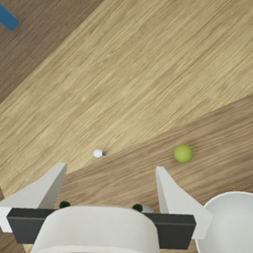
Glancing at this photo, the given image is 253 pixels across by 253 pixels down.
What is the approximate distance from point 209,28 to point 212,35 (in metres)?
0.03

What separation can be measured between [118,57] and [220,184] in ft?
1.47

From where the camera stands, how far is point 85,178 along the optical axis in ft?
1.63

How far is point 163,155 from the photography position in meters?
0.44

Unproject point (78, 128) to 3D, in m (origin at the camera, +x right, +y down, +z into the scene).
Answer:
(-0.146, 0.005, 0.544)

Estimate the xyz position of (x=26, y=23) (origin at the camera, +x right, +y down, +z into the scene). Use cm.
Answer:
(-118.4, -121.7, 208.1)

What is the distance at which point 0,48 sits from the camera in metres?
2.13

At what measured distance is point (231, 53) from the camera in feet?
1.46

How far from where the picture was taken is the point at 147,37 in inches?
21.01

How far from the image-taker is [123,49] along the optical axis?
552mm

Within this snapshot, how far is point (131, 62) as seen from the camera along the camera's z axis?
1.751 feet

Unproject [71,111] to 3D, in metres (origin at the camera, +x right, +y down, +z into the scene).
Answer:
(-0.175, -0.047, 0.566)

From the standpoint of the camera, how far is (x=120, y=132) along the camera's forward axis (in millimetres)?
496

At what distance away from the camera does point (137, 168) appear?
0.46 metres

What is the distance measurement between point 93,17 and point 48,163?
523 millimetres

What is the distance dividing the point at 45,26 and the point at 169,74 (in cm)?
204.2
